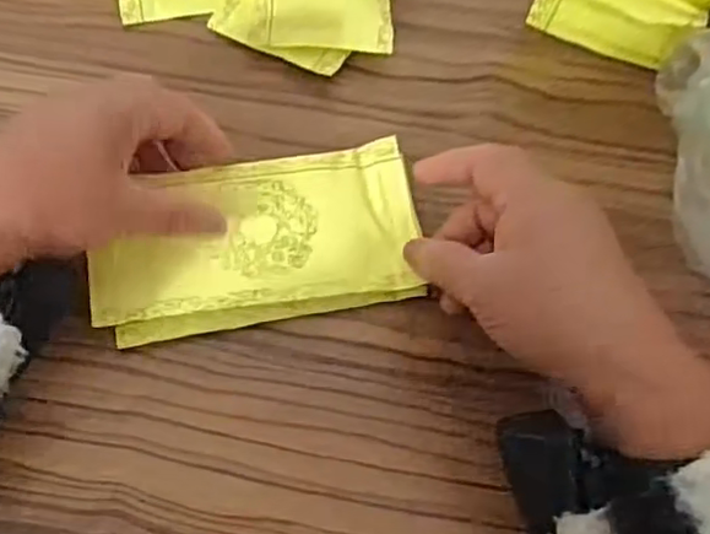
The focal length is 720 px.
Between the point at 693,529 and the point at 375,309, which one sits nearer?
the point at 693,529

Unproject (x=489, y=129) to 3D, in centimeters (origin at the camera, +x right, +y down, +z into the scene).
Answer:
(7.0, -7.5, 45.5)

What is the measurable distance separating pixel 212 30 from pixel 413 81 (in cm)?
12.7

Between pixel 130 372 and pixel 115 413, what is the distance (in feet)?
0.08

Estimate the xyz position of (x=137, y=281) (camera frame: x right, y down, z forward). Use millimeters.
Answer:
(-113, 7, 361)

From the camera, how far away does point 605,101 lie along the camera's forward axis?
0.46 metres

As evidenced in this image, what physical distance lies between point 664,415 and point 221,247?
208mm

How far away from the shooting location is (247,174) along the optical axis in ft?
1.29

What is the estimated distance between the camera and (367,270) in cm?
39.4

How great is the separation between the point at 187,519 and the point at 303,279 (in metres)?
0.14

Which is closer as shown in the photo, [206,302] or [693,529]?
[693,529]

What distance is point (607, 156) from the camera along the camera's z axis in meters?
0.44

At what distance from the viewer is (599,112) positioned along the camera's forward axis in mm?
453

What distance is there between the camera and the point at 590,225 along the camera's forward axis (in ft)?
1.05

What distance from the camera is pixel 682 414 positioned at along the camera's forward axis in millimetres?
296

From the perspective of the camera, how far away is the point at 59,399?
0.34 m

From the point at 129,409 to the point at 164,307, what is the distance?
0.06 m

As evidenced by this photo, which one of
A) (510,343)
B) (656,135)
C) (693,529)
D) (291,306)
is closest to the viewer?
(693,529)

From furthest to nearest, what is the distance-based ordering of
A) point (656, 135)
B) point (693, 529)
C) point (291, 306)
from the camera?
point (656, 135) > point (291, 306) > point (693, 529)

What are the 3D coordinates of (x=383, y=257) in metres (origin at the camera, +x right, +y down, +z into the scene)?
(0.011, -0.003, 0.398)

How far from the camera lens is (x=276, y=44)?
455 mm

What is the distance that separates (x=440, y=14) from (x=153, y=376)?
293 millimetres

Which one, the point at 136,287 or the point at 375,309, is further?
the point at 375,309
